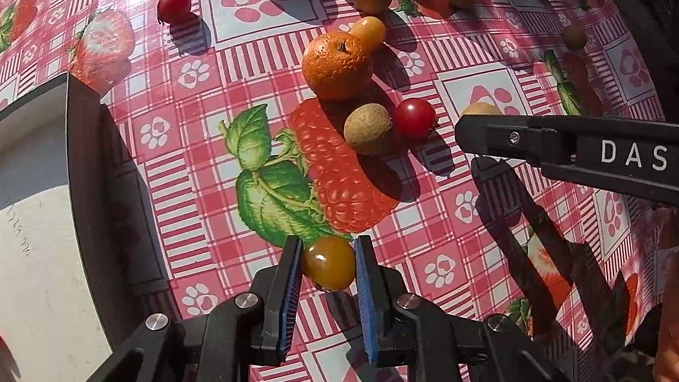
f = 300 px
<question>If the photo were read like a map with north at the top, which of the shiny pink checked oilcloth or the dimpled orange mandarin at column 337, row 66 would be further north?</question>
<answer>the dimpled orange mandarin</answer>
<question>To crop the shiny pink checked oilcloth out of the photo while keeping the dimpled orange mandarin at column 337, row 66, which edge should you trim from: top or bottom?</question>
<answer>bottom</answer>
